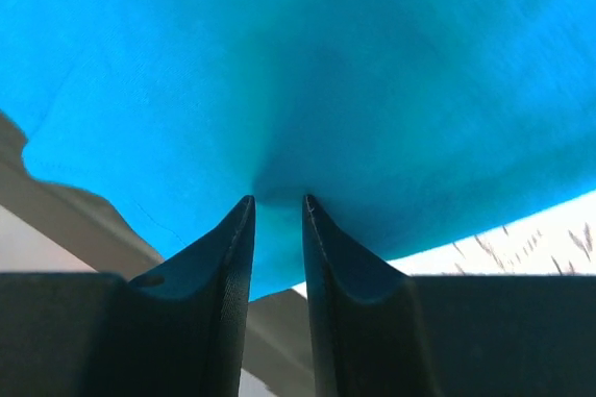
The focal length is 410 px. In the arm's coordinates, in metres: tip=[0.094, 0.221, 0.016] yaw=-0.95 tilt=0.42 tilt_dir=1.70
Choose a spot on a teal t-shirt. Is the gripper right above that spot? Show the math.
Teal t-shirt: at (364, 23)
Spot straight below the gripper: (279, 201)
Error right in the picture ≈ 0.022 m
Error up in the picture ≈ 0.069 m
Picture right, in the arm's axes = (cos(yaw), sin(yaw)) = (cos(-0.95), sin(-0.95)) = (0.582, -0.813)
Picture up, in the arm's axes = (-sin(yaw), cos(yaw)) = (0.813, 0.582)
Move = error right × picture right + error up × picture up = 0.022 × (0.582, -0.813) + 0.069 × (0.813, 0.582) = (0.069, 0.022) m
New position = tip + move = (0.094, 0.221) + (0.069, 0.022) = (0.163, 0.243) m
Distance to move = √(0.069² + 0.022²) = 0.072 m
Lined up (within 0.02 m)? 0.072 ≥ 0.02, so no
